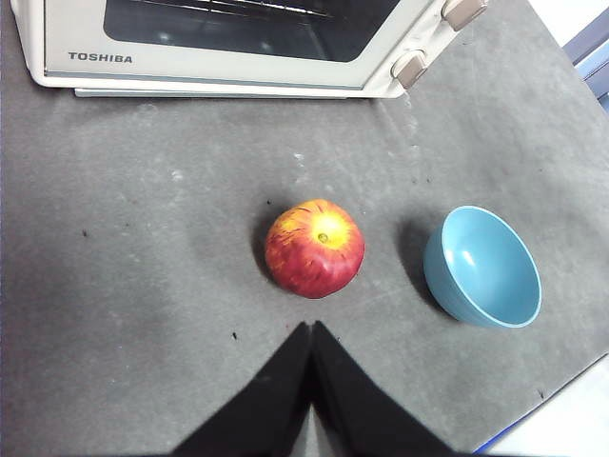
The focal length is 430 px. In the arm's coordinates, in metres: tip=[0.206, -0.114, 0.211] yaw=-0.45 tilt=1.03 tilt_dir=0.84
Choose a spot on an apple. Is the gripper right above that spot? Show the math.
Apple: at (315, 248)
Where the gripper would land: (178, 444)
Gap right in the image ~ 0.062 m
Gap up in the image ~ 0.119 m
Image right, in the arm's axes = (cos(yaw), sin(yaw)) = (cos(-0.45), sin(-0.45)) = (0.900, -0.435)
Image up, in the arm's axes = (-sin(yaw), cos(yaw)) = (0.435, 0.900)
Move = gap right * image right + gap up * image up = 0.062 * (0.900, -0.435) + 0.119 * (0.435, 0.900) = (0.108, 0.080) m
Target = tip + move = (0.206, -0.114) + (0.108, 0.080) = (0.314, -0.034) m
Length of the move = sqrt(0.108**2 + 0.080**2) = 0.134 m
Lined up (within 0.02 m)? 0.134 >= 0.02, so no
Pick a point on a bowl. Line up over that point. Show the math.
Bowl: at (483, 268)
Where the gripper would land: (178, 444)
Gap right in the image ~ 0.287 m
Gap up in the image ~ 0.184 m
Image right, in the arm's axes = (cos(yaw), sin(yaw)) = (cos(-0.45), sin(-0.45)) = (0.900, -0.435)
Image up, in the arm's axes = (-sin(yaw), cos(yaw)) = (0.435, 0.900)
Move = gap right * image right + gap up * image up = 0.287 * (0.900, -0.435) + 0.184 * (0.435, 0.900) = (0.338, 0.041) m
Target = tip + move = (0.206, -0.114) + (0.338, 0.041) = (0.544, -0.073) m
Length of the move = sqrt(0.338**2 + 0.041**2) = 0.340 m
Lined up before the move (within 0.02 m)? 0.340 >= 0.02, so no
